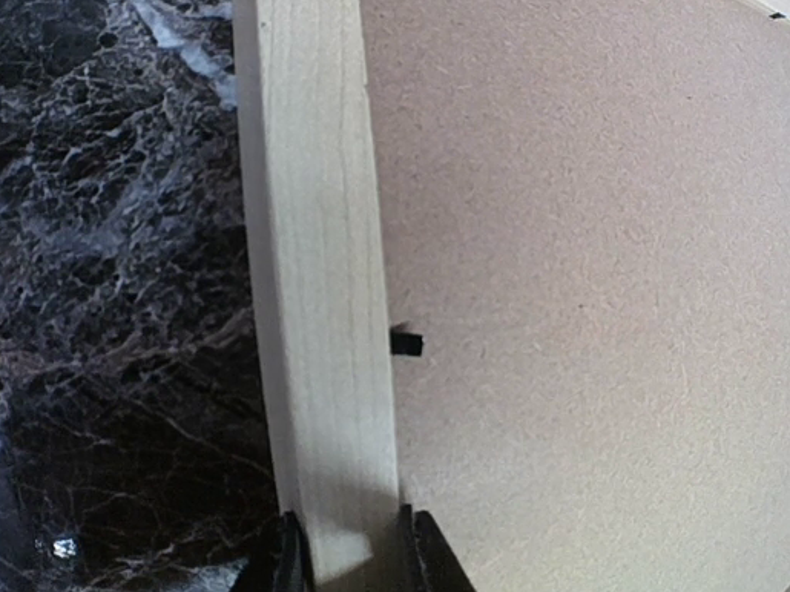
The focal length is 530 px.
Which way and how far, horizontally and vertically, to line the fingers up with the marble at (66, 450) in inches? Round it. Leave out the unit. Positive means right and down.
-2, -1
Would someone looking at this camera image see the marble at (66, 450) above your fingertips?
yes
